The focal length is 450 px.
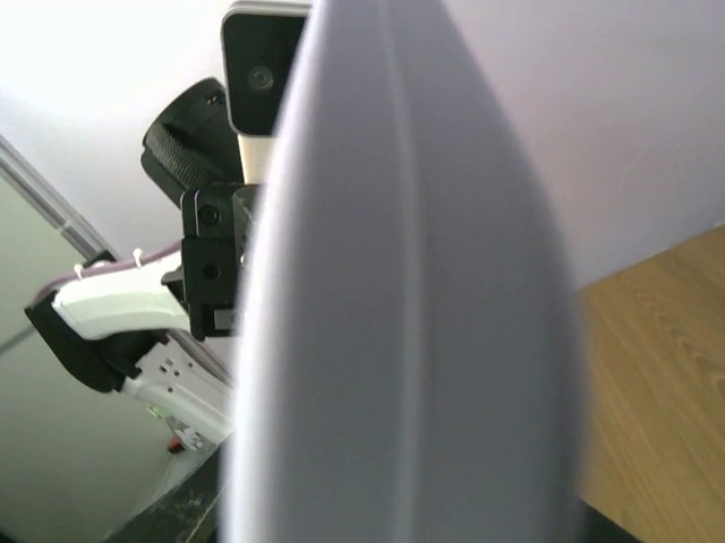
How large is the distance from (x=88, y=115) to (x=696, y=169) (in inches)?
34.71

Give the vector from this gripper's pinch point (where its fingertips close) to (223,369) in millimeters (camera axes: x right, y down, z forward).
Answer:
(-250, 138, 688)

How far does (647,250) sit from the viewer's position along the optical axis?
69.2cm

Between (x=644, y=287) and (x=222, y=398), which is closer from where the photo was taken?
(x=222, y=398)

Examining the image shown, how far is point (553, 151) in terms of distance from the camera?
63.0cm

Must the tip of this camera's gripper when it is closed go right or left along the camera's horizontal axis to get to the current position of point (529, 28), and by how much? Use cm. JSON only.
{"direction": "right", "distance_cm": 20.9}

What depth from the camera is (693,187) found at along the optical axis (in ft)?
2.11

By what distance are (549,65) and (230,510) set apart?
65.1 cm

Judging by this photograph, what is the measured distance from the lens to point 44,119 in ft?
2.11

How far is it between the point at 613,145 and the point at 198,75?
58.6cm

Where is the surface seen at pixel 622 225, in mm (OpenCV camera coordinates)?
(397, -73, 677)

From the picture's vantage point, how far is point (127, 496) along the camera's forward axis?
1105mm

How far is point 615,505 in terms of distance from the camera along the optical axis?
41.6 centimetres

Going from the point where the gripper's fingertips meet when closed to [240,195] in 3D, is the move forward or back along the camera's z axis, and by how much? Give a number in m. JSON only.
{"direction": "forward", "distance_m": 0.070}

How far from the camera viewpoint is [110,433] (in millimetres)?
1009

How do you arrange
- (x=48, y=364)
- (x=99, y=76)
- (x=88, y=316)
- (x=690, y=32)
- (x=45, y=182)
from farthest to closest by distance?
(x=48, y=364), (x=45, y=182), (x=99, y=76), (x=690, y=32), (x=88, y=316)

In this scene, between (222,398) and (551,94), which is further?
(551,94)

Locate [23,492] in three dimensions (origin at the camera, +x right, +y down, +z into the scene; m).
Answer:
(-0.873, 0.562, 1.125)

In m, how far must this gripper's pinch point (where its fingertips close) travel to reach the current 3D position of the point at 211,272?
0.11

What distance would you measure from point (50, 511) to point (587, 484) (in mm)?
1340

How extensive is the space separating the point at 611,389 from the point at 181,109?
524mm

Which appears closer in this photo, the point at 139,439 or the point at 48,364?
the point at 48,364

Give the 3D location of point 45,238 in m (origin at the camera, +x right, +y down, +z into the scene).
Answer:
(-0.561, -0.062, 0.773)

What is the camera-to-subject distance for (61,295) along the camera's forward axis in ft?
1.31

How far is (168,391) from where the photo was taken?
18.01 inches

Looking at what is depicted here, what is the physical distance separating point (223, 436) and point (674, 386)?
48.9 cm

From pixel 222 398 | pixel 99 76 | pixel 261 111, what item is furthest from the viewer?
pixel 99 76
